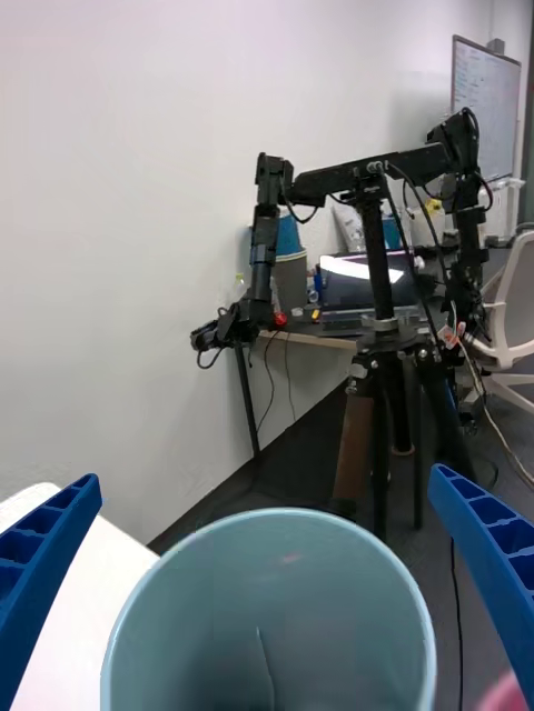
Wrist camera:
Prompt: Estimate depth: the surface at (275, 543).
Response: about 0.30 metres

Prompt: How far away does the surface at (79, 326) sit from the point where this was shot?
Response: about 1.30 metres

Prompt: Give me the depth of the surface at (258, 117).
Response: about 1.75 metres

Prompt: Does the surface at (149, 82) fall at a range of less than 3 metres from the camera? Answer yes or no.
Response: yes

